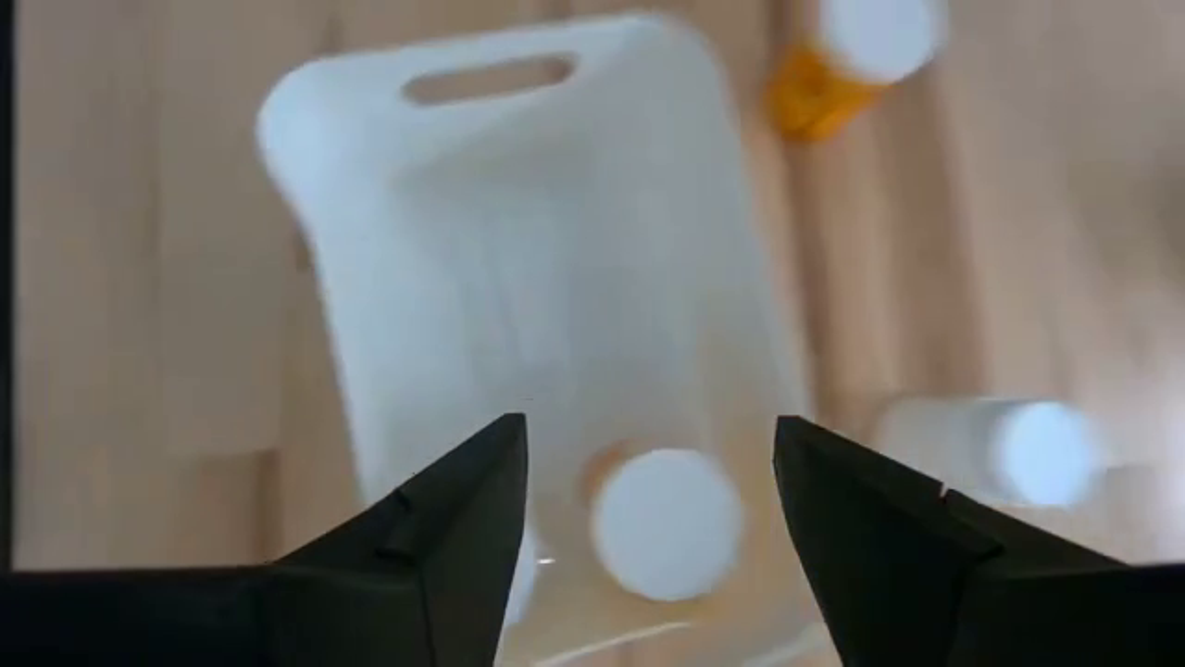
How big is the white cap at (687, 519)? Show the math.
Physical size: about 4.5 cm
Opposite edges: (596, 550), (740, 502)
Size in the image = sqrt((740 - 596)^2 + (550 - 502)^2) = 152 px
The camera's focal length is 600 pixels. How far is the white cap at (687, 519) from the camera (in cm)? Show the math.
Distance from the camera = focal length * physical size / size in the image = 600 * 4.5 / 152 = 17.8 cm
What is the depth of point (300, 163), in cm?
18.7
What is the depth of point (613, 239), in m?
0.258
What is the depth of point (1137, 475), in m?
0.274
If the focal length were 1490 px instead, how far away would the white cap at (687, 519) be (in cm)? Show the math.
Distance from the camera = focal length * physical size / size in the image = 1490 * 4.5 / 152 = 44.1 cm
